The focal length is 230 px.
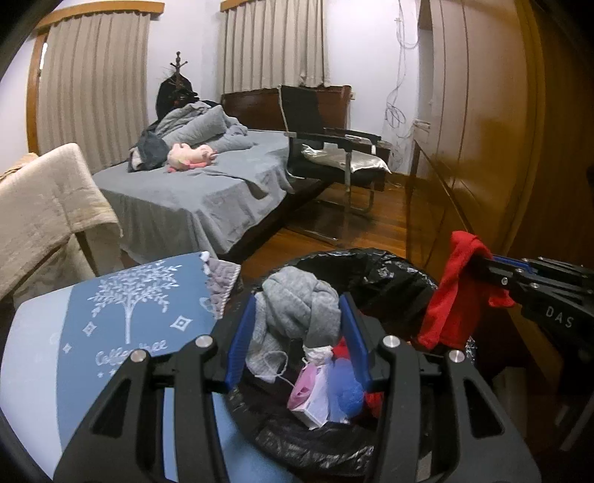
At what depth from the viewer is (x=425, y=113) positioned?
179.9 cm

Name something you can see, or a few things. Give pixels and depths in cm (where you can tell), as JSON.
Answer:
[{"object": "black bag", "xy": [390, 268], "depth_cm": 35.9}, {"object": "bare wooden floor", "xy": [375, 227], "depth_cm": 158.7}, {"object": "wooden wardrobe doors", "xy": [483, 130]}, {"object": "knotted grey cloth", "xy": [297, 305], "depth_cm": 10.9}, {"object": "black chair", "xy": [334, 149]}, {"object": "grey-sheeted bed", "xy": [208, 186], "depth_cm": 91.0}]

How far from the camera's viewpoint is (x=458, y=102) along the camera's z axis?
482 millimetres

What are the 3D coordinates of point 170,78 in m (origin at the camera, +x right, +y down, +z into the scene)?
(-1.694, -2.194, 2.072)

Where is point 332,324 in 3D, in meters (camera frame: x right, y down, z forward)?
(0.017, 0.041, 0.110)

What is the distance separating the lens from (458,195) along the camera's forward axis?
0.488m

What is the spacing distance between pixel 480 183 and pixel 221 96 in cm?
333.4

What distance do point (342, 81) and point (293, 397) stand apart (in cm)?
273.7

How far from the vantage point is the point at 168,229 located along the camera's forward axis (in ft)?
2.857

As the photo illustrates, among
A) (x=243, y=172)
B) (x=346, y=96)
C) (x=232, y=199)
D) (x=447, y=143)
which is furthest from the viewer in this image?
(x=346, y=96)

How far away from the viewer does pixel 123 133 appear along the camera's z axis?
1.849 m

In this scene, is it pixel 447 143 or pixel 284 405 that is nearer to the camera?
pixel 284 405

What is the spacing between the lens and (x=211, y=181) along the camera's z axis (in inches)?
37.00

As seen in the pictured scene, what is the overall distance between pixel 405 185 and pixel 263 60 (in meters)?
2.294

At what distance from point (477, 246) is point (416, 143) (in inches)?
80.09

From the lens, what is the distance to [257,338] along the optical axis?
10.8 centimetres

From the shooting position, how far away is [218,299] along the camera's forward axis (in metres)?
0.449

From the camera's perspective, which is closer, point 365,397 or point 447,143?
point 365,397
